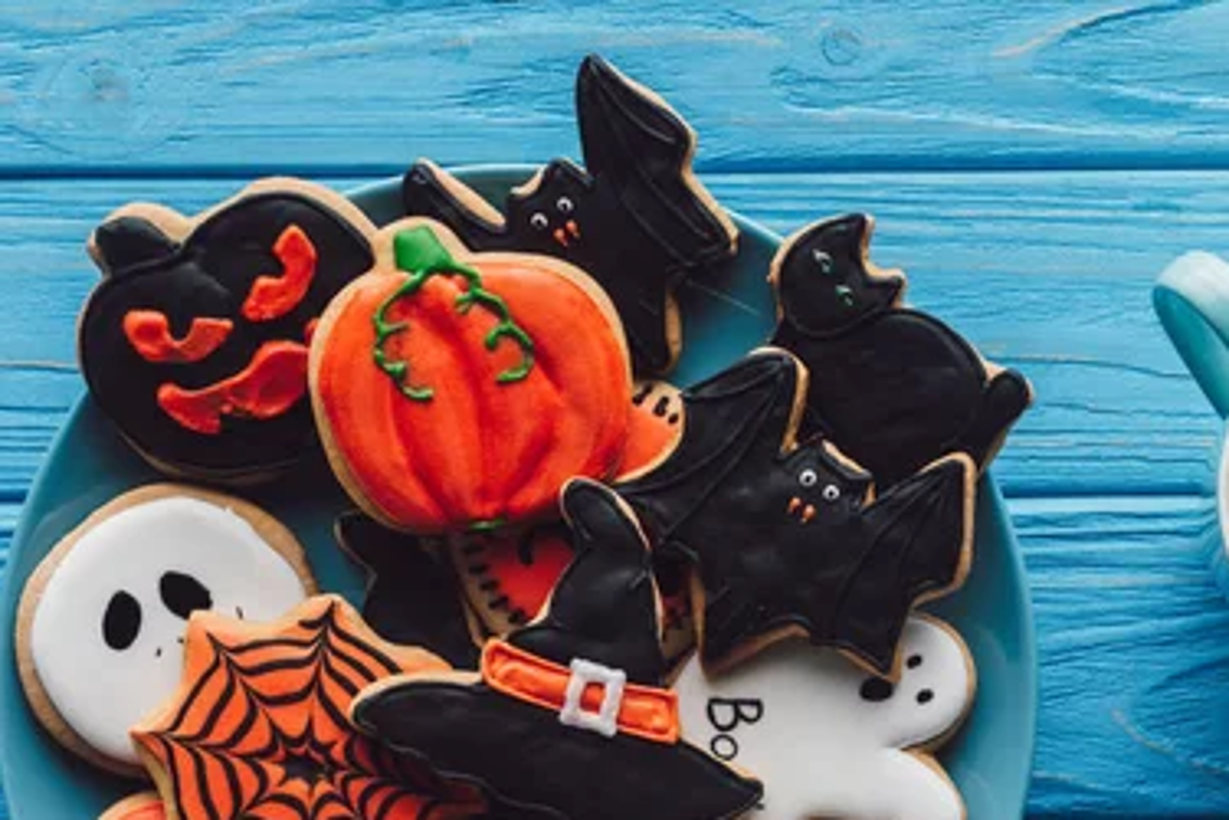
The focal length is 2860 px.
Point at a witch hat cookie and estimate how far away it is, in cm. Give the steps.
Pixel: (571, 703)
Opposite edges: (489, 644), (732, 818)
Apparent size = √((732 − 489)² + (818 − 644)²) = 299 px
Physical size ≈ 7.0 cm
Depth = focal length × physical size ÷ apparent size = 2860 × 7.0 ÷ 299 = 67.0 cm
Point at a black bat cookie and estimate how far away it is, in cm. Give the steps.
Pixel: (798, 523)
Opposite edges: (673, 454), (938, 595)
Apparent size = √((938 − 673)² + (595 − 454)²) = 300 px
Physical size ≈ 7.1 cm
Depth = focal length × physical size ÷ apparent size = 2860 × 7.1 ÷ 300 = 67.7 cm
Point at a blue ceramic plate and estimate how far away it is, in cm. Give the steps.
Pixel: (309, 513)
Opposite edges: (4, 611), (1017, 808)
Apparent size = √((1017 − 4)² + (808 − 611)²) = 1032 px
Physical size ≈ 25.2 cm
Depth = focal length × physical size ÷ apparent size = 2860 × 25.2 ÷ 1032 = 69.8 cm
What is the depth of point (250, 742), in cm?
67.3
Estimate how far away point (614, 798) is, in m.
0.669
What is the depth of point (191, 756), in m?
0.671
